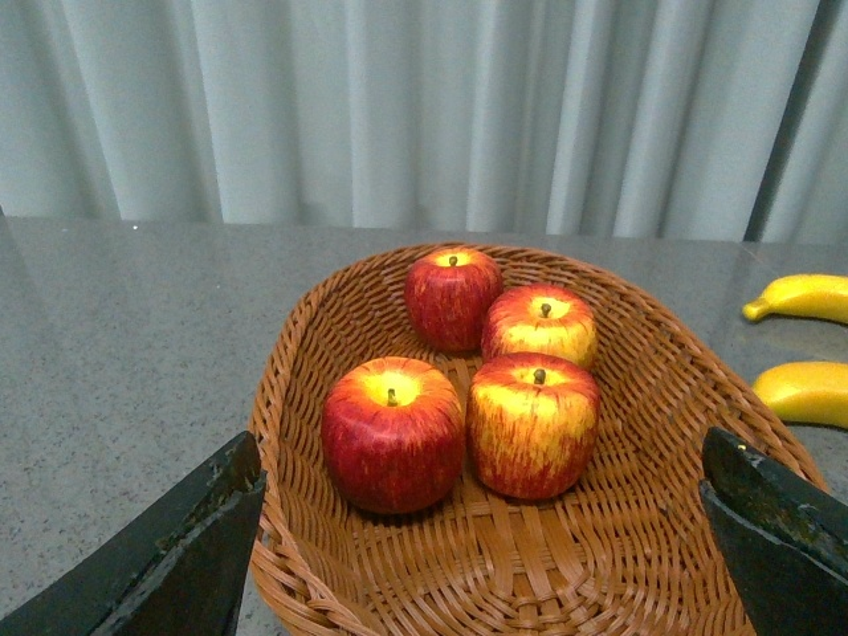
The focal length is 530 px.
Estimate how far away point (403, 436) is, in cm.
22.1
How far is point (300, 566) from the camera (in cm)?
16.9
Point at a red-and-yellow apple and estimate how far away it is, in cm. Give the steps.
Location: (452, 288)
Opposite edges: (429, 343), (469, 248)
Apparent size = sqrt((469 - 429)**2 + (343 - 248)**2) = 103 px
True size ~ 7.3 cm
Distance = focal length * true size / apparent size = 530 * 7.3 / 103 = 37.6 cm
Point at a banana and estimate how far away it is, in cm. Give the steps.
Location: (799, 294)
Opposite edges: (794, 316), (795, 275)
Apparent size = sqrt((795 - 794)**2 + (316 - 275)**2) = 41 px
True size ~ 3.7 cm
Distance = focal length * true size / apparent size = 530 * 3.7 / 41 = 47.8 cm
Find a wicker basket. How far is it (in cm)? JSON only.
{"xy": [616, 557], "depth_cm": 23.9}
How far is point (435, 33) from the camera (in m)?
0.59
